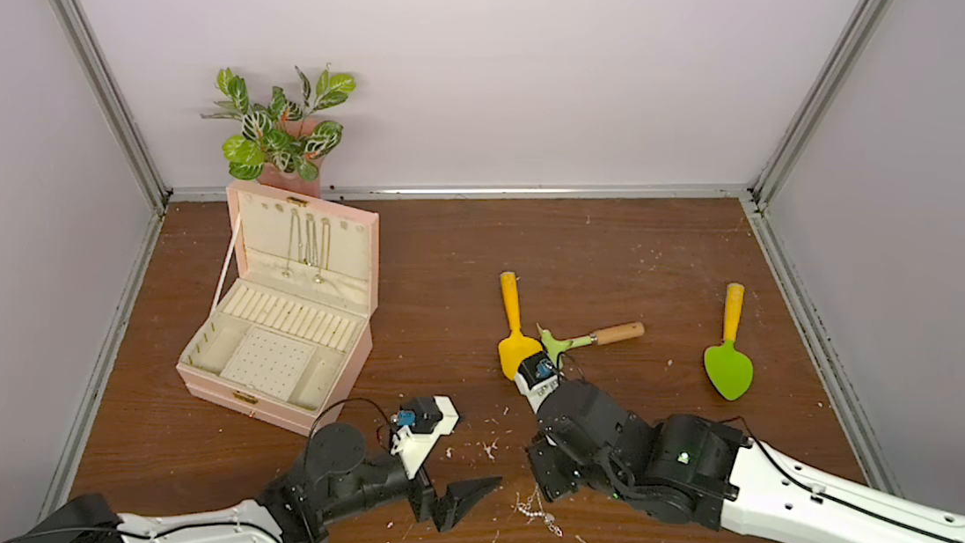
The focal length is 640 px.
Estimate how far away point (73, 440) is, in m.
0.980
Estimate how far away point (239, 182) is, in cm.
93.2
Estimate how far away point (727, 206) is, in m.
1.237
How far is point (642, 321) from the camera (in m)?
1.029
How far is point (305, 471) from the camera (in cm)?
61.8
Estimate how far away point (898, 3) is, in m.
0.926
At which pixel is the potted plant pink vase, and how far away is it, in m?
(281, 144), 0.906 m
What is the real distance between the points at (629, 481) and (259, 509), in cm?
35.2
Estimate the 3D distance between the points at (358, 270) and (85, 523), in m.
0.519
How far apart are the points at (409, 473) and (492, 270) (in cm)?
47.5
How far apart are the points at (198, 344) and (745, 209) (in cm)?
102.1
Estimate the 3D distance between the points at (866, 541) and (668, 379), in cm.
53.7
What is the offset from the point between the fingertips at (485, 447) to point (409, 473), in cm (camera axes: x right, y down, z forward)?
-8.9, 1.1, -5.9
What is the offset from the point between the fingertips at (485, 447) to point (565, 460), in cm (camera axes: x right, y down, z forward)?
7.3, -1.8, -10.3
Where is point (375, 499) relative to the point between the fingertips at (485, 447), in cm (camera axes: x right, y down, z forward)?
-12.6, 3.4, -7.1
